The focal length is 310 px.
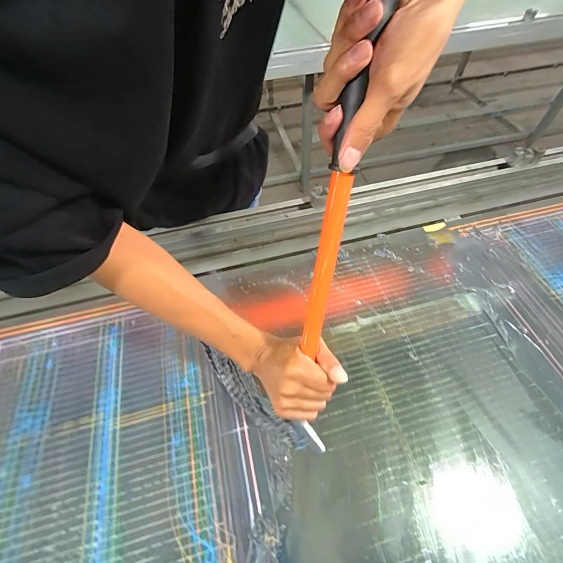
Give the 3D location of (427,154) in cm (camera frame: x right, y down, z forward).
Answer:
(89.7, -77.8, 189.9)

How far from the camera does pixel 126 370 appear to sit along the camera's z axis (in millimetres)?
472

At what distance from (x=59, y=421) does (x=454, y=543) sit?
50.7 cm

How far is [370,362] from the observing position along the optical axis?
1.519 feet

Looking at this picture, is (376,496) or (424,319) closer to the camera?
(376,496)

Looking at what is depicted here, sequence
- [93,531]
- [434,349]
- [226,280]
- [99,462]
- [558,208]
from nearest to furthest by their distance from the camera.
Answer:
[93,531] < [99,462] < [434,349] < [226,280] < [558,208]

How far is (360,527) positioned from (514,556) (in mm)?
166

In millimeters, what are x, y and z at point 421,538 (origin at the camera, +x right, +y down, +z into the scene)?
(156, 285, 352)

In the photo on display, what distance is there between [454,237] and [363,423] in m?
0.39

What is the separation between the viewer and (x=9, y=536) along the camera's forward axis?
1.203 feet

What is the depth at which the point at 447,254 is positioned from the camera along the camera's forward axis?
0.57m

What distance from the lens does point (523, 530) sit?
35.4cm

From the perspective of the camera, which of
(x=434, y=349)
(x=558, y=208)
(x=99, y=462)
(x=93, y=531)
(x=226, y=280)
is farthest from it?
(x=558, y=208)

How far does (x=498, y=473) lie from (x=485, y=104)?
2.43 m

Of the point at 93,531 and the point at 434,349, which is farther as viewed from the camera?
the point at 434,349

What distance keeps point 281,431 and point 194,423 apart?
0.12 meters

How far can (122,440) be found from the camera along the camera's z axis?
0.42m

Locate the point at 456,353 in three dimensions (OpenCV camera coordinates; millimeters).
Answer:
(261, 107, 466)

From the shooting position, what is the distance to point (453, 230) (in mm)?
600

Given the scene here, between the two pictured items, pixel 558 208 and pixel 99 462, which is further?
pixel 558 208

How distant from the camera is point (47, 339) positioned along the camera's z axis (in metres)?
0.50

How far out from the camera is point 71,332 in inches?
19.98

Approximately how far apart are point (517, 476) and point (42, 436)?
60.5cm
